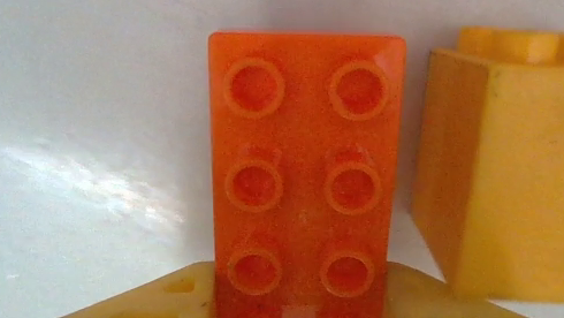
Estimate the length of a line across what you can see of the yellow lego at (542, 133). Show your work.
Real span ≈ 4.2 cm
Edge pixels: (533, 299), (549, 32)
Apparent span = √((549 - 533)² + (299 - 32)²) = 267 px
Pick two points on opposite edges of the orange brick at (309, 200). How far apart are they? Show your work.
Real span ≈ 3.0 cm
Edge pixels: (215, 198), (391, 202)
Apparent span = √((391 - 215)² + (202 - 198)²) = 176 px
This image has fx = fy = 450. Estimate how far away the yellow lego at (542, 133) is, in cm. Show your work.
Depth = focal length · real span / apparent span = 450 · 4.2 / 267 = 7.1 cm
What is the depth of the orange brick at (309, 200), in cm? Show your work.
Depth = focal length · real span / apparent span = 450 · 3.0 / 176 = 7.7 cm
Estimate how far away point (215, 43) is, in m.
0.07
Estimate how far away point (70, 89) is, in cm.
9.7
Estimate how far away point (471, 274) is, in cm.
7.1
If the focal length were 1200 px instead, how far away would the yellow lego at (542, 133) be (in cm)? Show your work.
Depth = focal length · real span / apparent span = 1200 · 4.2 / 267 = 18.9 cm
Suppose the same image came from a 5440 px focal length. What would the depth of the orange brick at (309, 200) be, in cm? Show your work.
Depth = focal length · real span / apparent span = 5440 · 3.0 / 176 = 92.7 cm
